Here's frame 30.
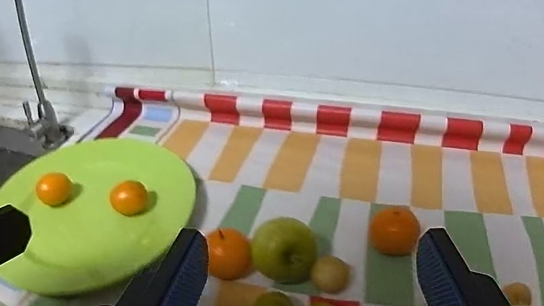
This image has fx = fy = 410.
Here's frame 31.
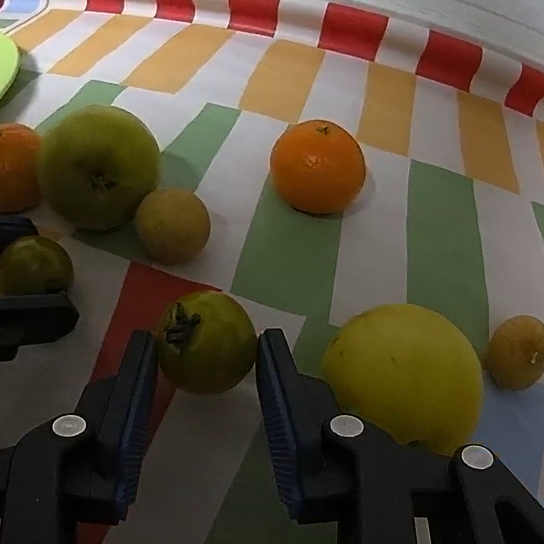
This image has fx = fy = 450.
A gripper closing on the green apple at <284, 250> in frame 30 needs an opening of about 4.7 cm.
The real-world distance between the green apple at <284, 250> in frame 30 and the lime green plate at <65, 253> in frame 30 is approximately 19.4 cm.
